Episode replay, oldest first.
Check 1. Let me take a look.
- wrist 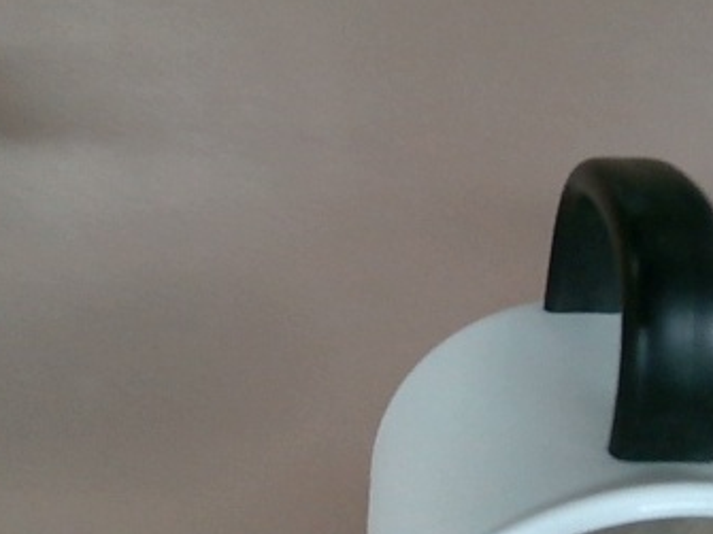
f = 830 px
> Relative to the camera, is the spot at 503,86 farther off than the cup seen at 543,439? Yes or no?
yes
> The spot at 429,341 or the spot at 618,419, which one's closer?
spot at 618,419
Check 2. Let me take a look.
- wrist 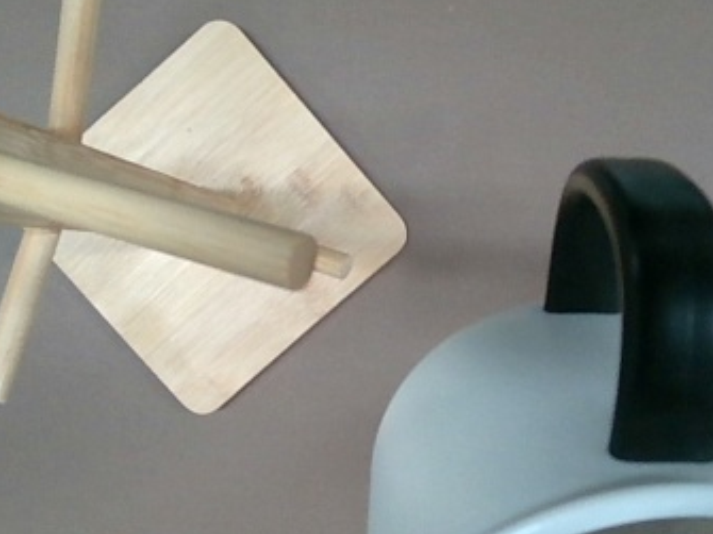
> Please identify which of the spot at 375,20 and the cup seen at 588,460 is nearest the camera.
cup seen at 588,460
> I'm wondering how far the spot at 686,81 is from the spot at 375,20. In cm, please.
17.7
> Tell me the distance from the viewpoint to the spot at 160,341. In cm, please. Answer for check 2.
46.3
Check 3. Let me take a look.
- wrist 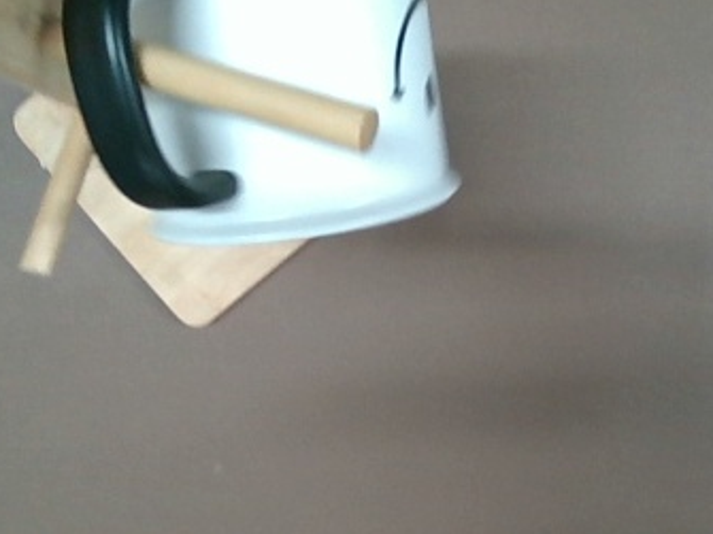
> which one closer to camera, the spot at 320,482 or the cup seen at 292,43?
cup seen at 292,43
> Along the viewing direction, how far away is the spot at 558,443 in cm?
51.2
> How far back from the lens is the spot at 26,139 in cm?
49.1
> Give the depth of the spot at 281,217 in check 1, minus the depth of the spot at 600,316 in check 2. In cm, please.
26.8
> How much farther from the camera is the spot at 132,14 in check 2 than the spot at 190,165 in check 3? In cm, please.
27.5
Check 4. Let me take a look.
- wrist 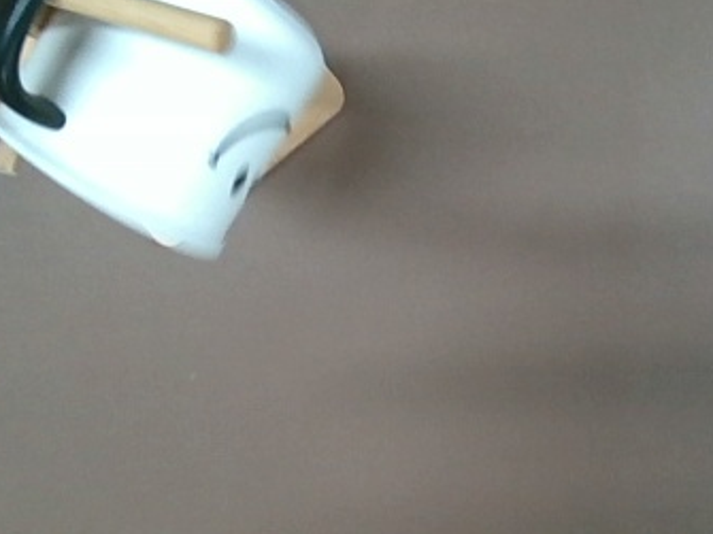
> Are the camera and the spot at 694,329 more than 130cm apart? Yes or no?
no
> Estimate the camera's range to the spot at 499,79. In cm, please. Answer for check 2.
46.3
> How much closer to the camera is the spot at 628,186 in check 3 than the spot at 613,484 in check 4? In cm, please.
8.0
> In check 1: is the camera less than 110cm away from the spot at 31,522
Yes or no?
yes
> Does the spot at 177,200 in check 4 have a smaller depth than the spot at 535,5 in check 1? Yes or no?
yes
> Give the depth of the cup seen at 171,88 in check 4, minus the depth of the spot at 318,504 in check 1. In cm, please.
-17.5
